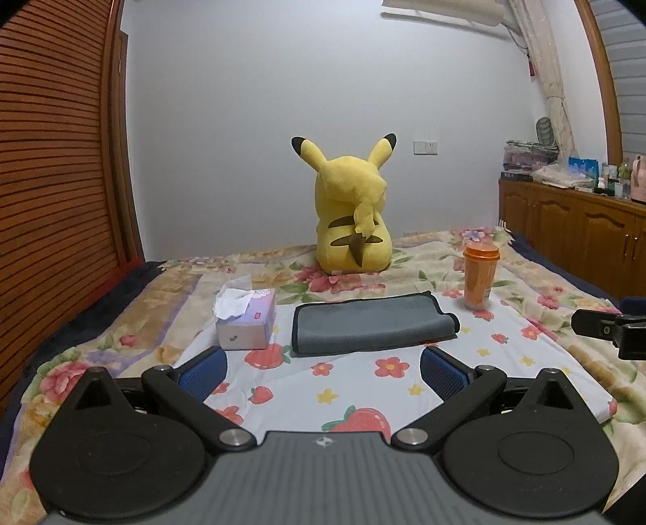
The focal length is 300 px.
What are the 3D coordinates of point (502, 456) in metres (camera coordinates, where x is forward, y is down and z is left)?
(0.047, 0.037, -0.037)

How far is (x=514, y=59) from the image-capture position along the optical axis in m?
1.449

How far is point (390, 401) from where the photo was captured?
36.9 centimetres

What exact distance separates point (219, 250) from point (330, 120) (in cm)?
108.4

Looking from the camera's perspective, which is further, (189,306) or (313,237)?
(313,237)

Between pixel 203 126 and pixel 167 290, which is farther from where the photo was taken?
pixel 203 126

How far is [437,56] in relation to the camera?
149.7 cm

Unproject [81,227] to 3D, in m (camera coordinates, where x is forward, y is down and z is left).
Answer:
(0.632, -0.146, 0.694)

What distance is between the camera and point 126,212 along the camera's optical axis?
840 mm

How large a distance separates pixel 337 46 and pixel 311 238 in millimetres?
1285

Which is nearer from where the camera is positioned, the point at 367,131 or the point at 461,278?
the point at 461,278

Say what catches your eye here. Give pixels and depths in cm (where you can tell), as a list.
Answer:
- wooden wardrobe [53, 162]
- white strawberry-print cloth [363, 388]: 40.1 cm
- yellow plush toy [351, 214]: 85.2 cm
- tissue box [246, 319]: 50.0 cm
- wooden cabinet [573, 238]: 116.5 cm
- orange lidded cup [481, 277]: 56.0 cm

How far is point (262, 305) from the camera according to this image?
55.1 centimetres

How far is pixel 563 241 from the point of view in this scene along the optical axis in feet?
4.119

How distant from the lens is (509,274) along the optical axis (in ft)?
2.608

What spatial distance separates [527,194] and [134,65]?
276.2cm

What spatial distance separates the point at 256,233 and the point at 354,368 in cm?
154.6

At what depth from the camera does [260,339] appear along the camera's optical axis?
19.89 inches
